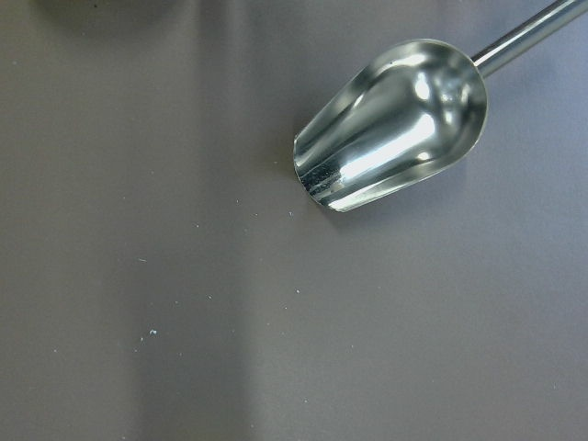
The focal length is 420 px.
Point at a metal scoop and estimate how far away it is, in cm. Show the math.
Position in the image: (407, 118)
Opposite edges: (401, 43), (480, 133)
Size in pixels = sqrt((480 - 401)^2 + (133 - 43)^2) = 120 px
True size: about 8.7 cm
Distance from the camera = focal length * true size / size in pixels = 420 * 8.7 / 120 = 30.4 cm
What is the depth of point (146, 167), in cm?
34.5
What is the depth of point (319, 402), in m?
0.339
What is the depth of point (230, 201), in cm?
34.5
